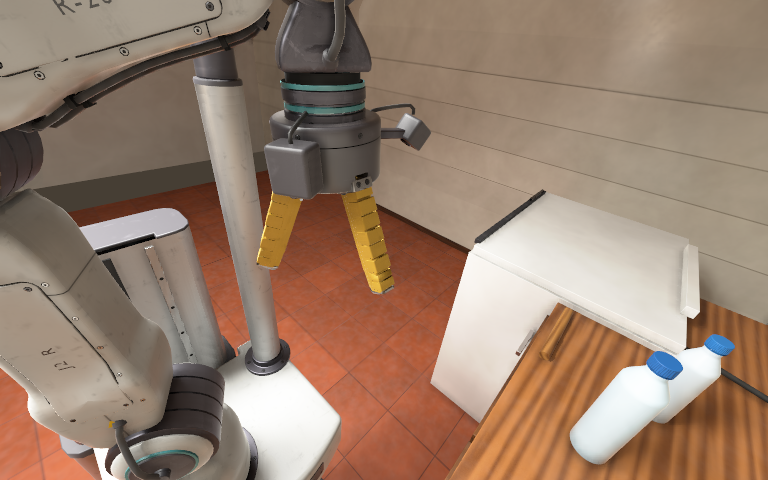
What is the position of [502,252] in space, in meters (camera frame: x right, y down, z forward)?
(0.471, 0.050, 1.201)

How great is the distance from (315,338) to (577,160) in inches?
82.41

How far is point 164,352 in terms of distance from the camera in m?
0.329

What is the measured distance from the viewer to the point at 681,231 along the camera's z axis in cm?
180.5

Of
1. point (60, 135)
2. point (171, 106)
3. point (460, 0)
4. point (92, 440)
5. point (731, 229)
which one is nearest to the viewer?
point (92, 440)

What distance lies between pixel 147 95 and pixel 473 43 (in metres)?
3.685

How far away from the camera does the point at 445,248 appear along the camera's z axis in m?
2.950

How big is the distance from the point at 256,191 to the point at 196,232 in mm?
2820

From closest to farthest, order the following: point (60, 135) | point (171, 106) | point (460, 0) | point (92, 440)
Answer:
point (92, 440)
point (460, 0)
point (60, 135)
point (171, 106)

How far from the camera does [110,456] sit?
0.309 meters

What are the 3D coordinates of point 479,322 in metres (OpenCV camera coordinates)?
(0.422, 0.364, 1.336)

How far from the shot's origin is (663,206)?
1821mm

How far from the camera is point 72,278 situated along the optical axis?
0.756 ft

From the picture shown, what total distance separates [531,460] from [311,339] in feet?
4.935

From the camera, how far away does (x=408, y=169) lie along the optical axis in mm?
3026

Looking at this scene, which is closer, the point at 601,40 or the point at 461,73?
the point at 601,40

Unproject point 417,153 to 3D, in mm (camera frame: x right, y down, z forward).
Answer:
(320, -826, 2886)

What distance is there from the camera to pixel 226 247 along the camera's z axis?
2641 millimetres

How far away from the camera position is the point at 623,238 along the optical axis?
1.398 m

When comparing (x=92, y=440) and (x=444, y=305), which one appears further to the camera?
(x=444, y=305)

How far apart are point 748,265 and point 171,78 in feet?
17.702

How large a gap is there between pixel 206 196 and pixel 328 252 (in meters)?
1.754

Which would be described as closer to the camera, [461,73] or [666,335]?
[666,335]
